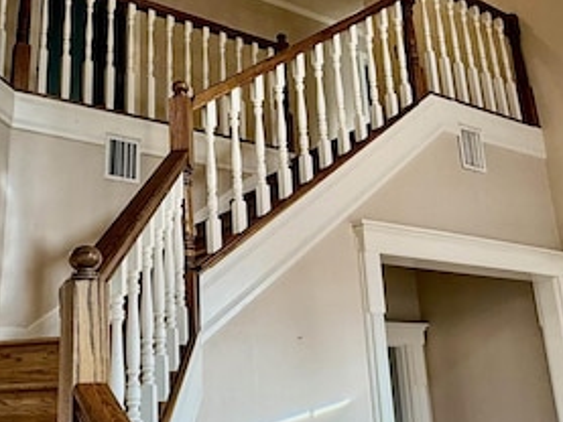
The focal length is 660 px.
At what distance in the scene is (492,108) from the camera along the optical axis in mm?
4247

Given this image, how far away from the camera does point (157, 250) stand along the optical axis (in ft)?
7.21

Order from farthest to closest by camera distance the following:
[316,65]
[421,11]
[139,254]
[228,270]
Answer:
[421,11] > [316,65] > [228,270] > [139,254]

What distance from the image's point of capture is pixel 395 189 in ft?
11.3

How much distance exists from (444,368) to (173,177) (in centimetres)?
325

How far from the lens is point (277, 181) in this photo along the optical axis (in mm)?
3355

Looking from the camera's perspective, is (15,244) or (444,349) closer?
(15,244)

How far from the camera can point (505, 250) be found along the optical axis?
3838 mm

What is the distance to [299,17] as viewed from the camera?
22.4 ft

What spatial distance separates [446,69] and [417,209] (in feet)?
3.39

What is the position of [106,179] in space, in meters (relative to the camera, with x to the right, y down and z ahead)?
(-1.02, -0.19, 3.78)

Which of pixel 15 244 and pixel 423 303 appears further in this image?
pixel 423 303

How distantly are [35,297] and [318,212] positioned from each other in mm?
1575

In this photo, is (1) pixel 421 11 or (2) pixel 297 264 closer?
(2) pixel 297 264

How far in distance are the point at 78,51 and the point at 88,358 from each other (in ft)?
13.0

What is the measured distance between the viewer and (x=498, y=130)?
4166 mm

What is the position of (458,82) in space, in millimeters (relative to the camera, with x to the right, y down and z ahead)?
(1087, -806, 4122)

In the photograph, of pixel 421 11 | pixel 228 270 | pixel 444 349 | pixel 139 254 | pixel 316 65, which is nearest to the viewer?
pixel 139 254

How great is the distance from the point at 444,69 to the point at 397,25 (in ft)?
1.29

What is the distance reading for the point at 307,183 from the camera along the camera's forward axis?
119 inches

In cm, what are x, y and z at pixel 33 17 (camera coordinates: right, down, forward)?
(-147, -115, 377)

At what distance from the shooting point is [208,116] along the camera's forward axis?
278cm

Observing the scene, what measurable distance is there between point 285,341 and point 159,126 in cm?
179
